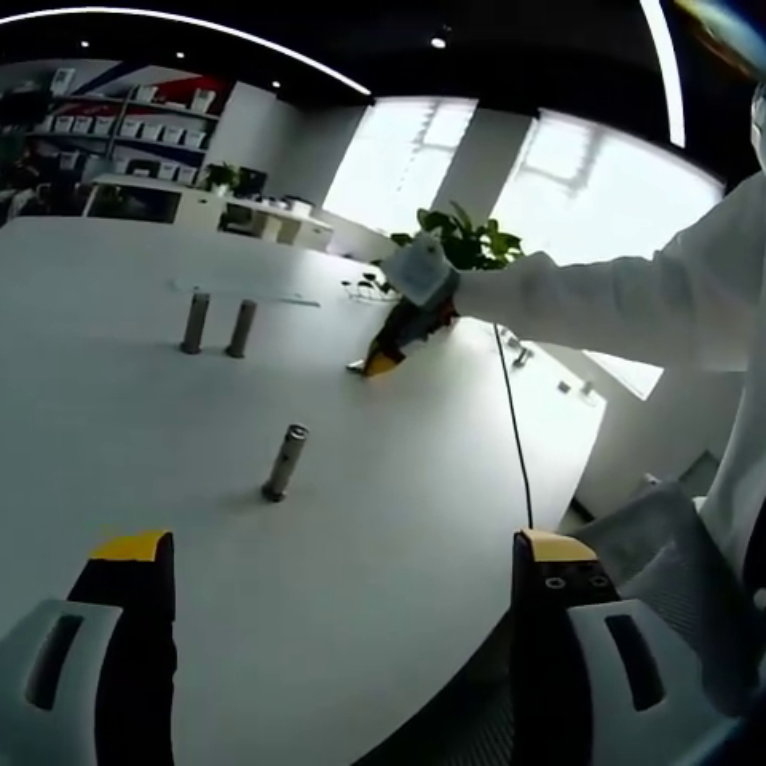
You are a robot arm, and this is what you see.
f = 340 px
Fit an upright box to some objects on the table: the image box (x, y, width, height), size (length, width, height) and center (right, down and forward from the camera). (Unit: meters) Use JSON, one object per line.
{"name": "metal cylinder", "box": [262, 424, 46, 79], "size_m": [0.016, 0.011, 0.062], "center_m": [-0.067, 0.057, 0.217]}

